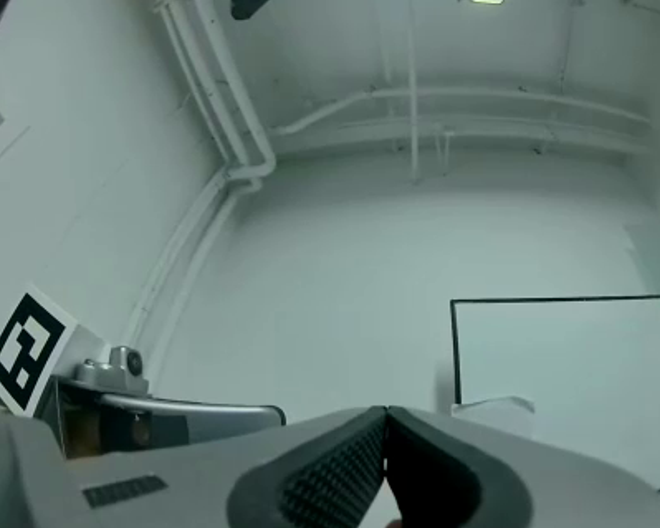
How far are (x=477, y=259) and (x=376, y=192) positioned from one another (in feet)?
3.327

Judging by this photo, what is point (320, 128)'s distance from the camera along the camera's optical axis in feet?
7.153

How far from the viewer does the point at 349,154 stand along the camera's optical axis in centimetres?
253.4

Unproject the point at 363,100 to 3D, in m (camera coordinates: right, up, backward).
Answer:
(0.240, 1.475, -2.034)

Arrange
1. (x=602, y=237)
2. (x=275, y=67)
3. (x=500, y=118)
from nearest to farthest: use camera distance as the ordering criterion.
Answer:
(x=602, y=237), (x=500, y=118), (x=275, y=67)

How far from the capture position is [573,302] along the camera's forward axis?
29.63 inches

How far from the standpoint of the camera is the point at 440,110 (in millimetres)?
1918

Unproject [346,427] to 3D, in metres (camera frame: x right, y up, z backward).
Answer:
(0.004, -0.060, -0.080)

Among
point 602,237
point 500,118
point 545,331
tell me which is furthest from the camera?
point 500,118

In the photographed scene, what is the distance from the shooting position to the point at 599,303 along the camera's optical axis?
0.697 m

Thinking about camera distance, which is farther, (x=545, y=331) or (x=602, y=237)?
(x=602, y=237)

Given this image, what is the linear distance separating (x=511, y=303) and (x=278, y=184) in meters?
2.313

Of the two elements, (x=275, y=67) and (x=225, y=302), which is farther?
(x=275, y=67)

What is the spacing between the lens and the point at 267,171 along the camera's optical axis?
189.8 centimetres

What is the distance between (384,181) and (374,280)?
3.421ft

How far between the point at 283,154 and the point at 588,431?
3.192 metres

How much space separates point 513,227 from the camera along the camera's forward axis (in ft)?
4.747

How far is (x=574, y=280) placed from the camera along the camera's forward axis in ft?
3.514

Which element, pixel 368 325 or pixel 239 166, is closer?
pixel 368 325

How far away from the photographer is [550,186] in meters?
1.586

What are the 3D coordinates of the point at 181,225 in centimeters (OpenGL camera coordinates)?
(-98.7, 25.8, -159.2)

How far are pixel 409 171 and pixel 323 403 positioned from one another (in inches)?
77.54

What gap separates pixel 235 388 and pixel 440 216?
177.0cm
